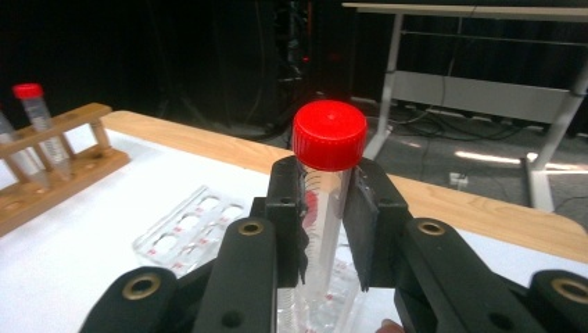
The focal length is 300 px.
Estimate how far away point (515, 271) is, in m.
0.270
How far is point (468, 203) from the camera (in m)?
0.376
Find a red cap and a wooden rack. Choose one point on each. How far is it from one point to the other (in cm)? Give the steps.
Red cap: pixel (329, 121), depth ≈ 7.3 cm
Wooden rack: pixel (27, 199), depth ≈ 34.6 cm
Offset in the image plane ≈ 32.1 cm
Depth offset = 34.6 − 7.3 = 27.3 cm
Distance = √(offset in the image plane² + depth offset²) = √(32.1² + 27.3²) = 42.1 cm
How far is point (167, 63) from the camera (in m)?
1.438
